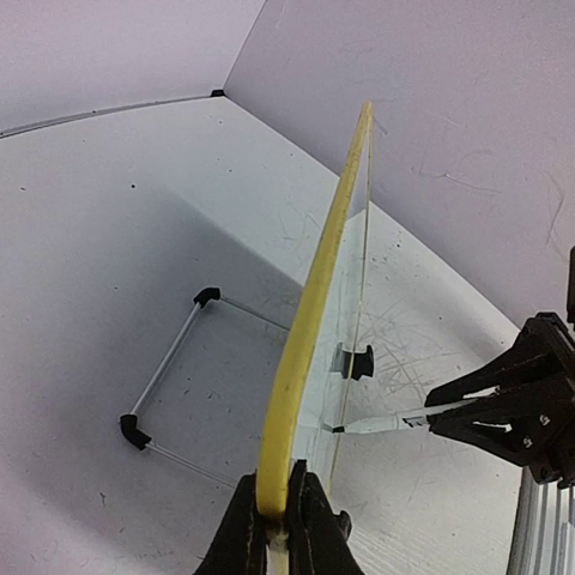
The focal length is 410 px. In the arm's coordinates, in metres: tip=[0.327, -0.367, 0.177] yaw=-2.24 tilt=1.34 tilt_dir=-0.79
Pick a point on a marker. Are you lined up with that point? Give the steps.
Marker: at (405, 419)
Spot straight below the gripper: (159, 566)
Gap right in the picture ≈ 0.097 m
Gap up in the picture ≈ 0.068 m
Picture right, in the arm's axes = (cos(yaw), sin(yaw)) = (cos(-2.24), sin(-2.24)) = (-0.620, -0.784)
Picture up, in the arm's axes = (-sin(yaw), cos(yaw)) = (0.784, -0.620)
Move = gap right · picture right + gap up · picture up = 0.097 · (-0.620, -0.784) + 0.068 · (0.784, -0.620) = (-0.007, -0.118) m
Goal = tip + move = (0.327, -0.367) + (-0.007, -0.118) = (0.320, -0.485) m
Length of the move = √((-0.007)² + (-0.118)²) = 0.118 m
Lined up (within 0.02 m)? 0.118 ≥ 0.02, so no
